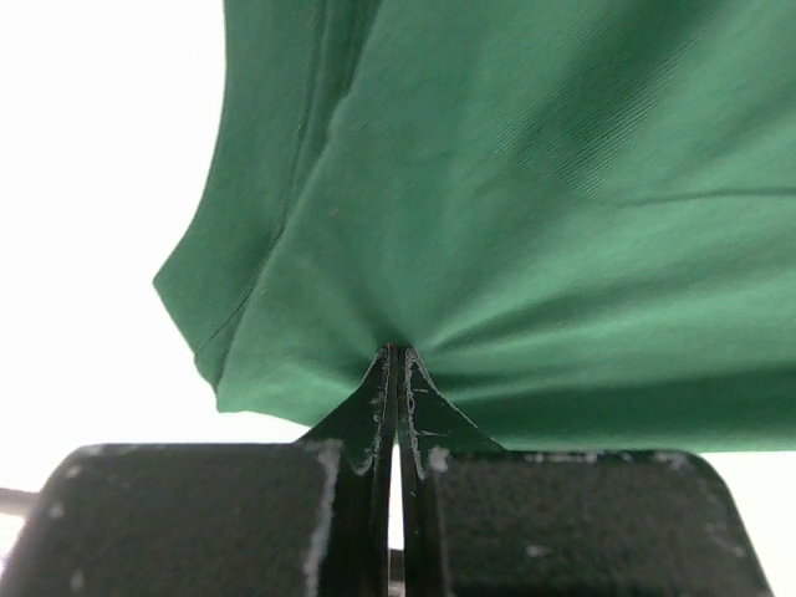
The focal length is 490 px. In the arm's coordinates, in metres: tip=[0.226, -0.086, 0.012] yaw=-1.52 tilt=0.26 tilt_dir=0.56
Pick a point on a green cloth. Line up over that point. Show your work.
Green cloth: pixel (531, 192)
Where the gripper would land: (398, 340)
Gap right in the image ~ 0.033 m
Gap up in the image ~ 0.054 m
Image right, in the arm's axes = (cos(yaw), sin(yaw)) = (cos(-1.52), sin(-1.52)) = (0.051, -0.999)
Image up, in the arm's axes = (-sin(yaw), cos(yaw)) = (0.999, 0.051)
Move = gap right * image right + gap up * image up = 0.033 * (0.051, -0.999) + 0.054 * (0.999, 0.051) = (0.056, -0.030) m
Goal = tip + move = (0.226, -0.086) + (0.056, -0.030) = (0.282, -0.116) m
Distance to move = sqrt(0.056**2 + (-0.030)**2) = 0.064 m
Lined up before moving (within 0.02 m)? 0.064 >= 0.02, so no
